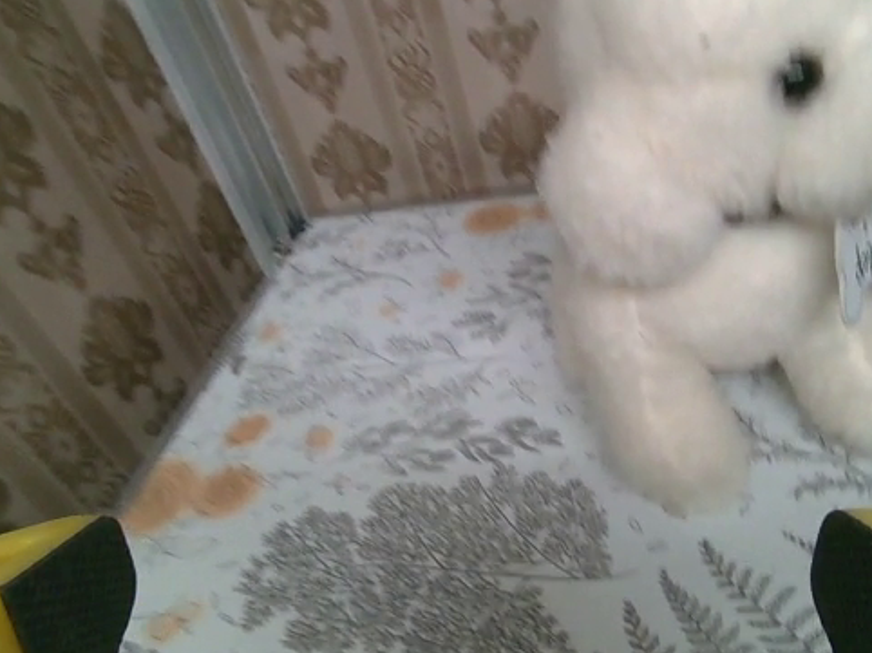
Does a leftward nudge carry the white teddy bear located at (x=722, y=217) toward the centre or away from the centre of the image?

toward the centre

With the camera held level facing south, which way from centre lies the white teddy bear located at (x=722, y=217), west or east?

west

